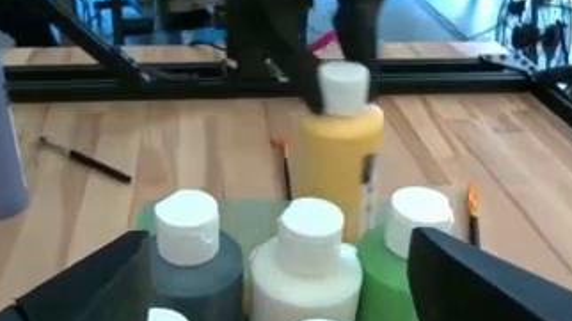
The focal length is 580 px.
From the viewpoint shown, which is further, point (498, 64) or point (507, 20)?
point (507, 20)

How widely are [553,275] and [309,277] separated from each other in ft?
0.99

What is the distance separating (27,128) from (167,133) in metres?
0.16

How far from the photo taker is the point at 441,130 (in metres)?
0.67

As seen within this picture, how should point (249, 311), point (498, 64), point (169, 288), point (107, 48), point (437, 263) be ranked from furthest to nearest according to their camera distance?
point (498, 64) > point (107, 48) > point (249, 311) > point (169, 288) > point (437, 263)

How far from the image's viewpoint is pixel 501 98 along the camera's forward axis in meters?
0.75

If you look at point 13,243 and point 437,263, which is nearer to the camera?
point 437,263

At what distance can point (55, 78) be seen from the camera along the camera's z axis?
2.304 ft

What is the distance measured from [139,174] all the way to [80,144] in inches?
3.62

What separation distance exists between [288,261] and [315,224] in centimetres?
2.0

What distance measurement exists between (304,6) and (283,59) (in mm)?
36

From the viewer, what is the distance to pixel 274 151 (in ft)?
2.01

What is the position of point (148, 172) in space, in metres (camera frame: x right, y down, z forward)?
(-0.136, 0.012, 0.561)

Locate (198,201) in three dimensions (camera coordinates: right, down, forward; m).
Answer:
(-0.038, 0.018, 0.247)

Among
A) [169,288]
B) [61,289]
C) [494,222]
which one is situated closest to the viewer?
[61,289]

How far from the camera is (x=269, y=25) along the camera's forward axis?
32.8 cm

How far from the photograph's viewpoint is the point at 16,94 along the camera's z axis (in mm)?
672

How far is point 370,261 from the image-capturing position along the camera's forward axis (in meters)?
0.26

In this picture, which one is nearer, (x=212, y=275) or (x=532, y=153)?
(x=212, y=275)

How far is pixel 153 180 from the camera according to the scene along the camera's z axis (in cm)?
55.2

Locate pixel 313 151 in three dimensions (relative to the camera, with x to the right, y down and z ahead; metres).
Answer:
(0.015, -0.005, 0.330)

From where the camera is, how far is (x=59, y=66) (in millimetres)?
723

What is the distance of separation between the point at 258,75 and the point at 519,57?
370 millimetres
